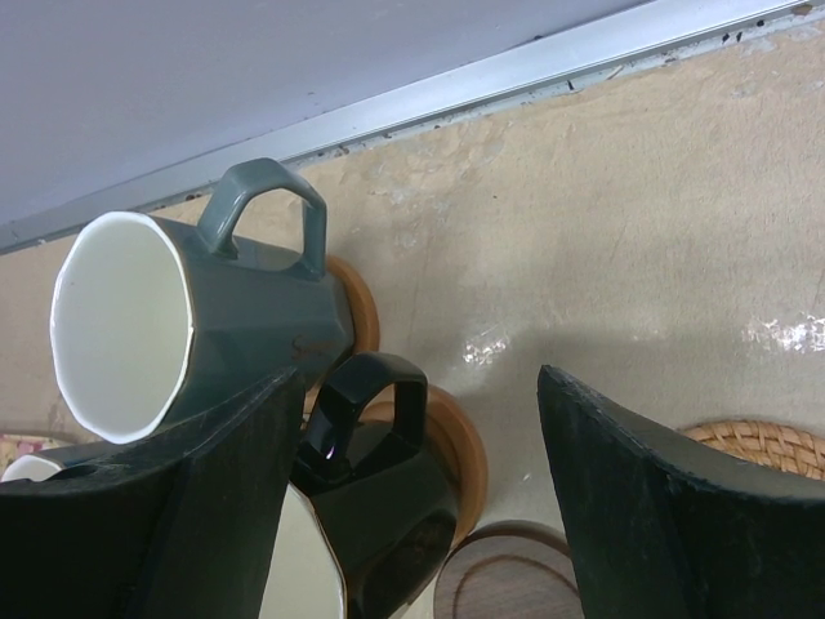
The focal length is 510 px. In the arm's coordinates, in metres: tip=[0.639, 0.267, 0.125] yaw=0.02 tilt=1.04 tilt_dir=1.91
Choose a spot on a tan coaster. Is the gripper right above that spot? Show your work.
Tan coaster: pixel (454, 437)
Spot straight below the gripper: (520, 371)
Gap right in the image ≈ -0.032 m
Gap up in the image ≈ -0.032 m
Image right, in the arm's axes = (cos(yaw), sin(yaw)) = (cos(0.02), sin(0.02)) = (1.000, 0.020)
Image up, in the arm's axes = (-sin(yaw), cos(yaw)) = (-0.020, 1.000)
Move = gap right · image right + gap up · image up = -0.032 · (1.000, 0.020) + (-0.032) · (-0.020, 1.000) = (-0.031, -0.033) m
Target = tip + move = (0.639, 0.267) + (-0.031, -0.033) = (0.608, 0.234) m
Distance to move = √((-0.031)² + (-0.033)²) = 0.045 m
Lined up (within 0.02 m)? 0.045 ≥ 0.02, so no
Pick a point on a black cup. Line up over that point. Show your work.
Black cup: pixel (384, 503)
Spot straight below the gripper: (520, 371)
Gap right in the image ≈ -0.023 m
Gap up in the image ≈ -0.044 m
Image right, in the arm's axes = (cos(yaw), sin(yaw)) = (cos(0.02), sin(0.02)) = (1.000, 0.020)
Image up, in the arm's axes = (-sin(yaw), cos(yaw)) = (-0.020, 1.000)
Move = gap right · image right + gap up · image up = -0.023 · (1.000, 0.020) + (-0.044) · (-0.020, 1.000) = (-0.022, -0.044) m
Target = tip + move = (0.639, 0.267) + (-0.022, -0.044) = (0.617, 0.223) m
Distance to move = √((-0.022)² + (-0.044)²) = 0.049 m
Lined up before the move (within 0.02 m)? 0.049 ≥ 0.02, so no
